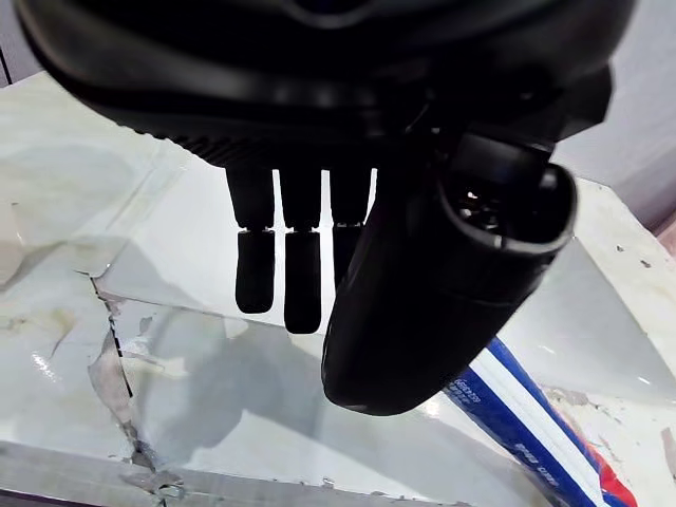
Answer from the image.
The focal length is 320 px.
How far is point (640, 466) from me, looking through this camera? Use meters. 0.208
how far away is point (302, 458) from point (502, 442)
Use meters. 0.096
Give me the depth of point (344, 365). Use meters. 0.083
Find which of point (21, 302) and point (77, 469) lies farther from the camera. point (21, 302)
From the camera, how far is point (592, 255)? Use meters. 0.422
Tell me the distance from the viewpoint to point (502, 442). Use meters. 0.117
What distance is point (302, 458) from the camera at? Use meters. 0.159
